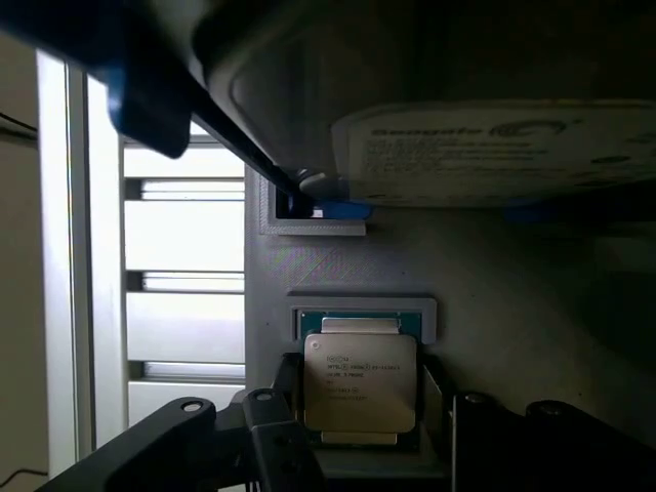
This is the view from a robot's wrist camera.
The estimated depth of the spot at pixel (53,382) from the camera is one hundred seventy-two millimetres.
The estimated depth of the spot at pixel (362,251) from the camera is one hundred fifty-eight millimetres.
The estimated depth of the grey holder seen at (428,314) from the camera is one hundred forty-seven millimetres.
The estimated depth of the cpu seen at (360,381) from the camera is one hundred forty-four millimetres.
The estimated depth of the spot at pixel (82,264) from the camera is one hundred seventy-three millimetres.
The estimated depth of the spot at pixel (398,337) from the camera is one hundred forty-five millimetres.
